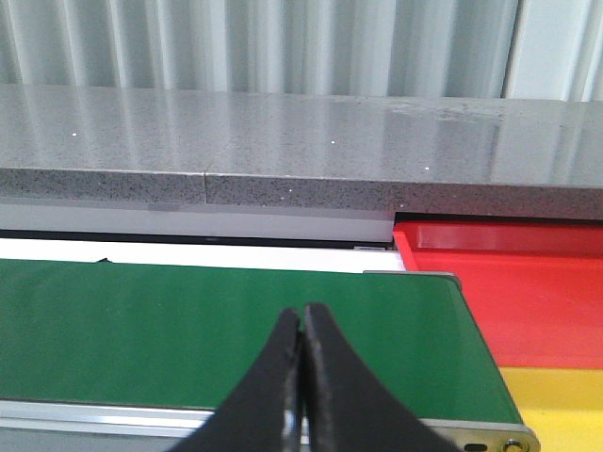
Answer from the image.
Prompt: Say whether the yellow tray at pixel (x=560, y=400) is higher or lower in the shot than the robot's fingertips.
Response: lower

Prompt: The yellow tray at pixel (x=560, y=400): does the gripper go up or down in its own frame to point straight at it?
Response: down

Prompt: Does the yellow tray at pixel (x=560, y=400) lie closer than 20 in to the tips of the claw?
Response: yes

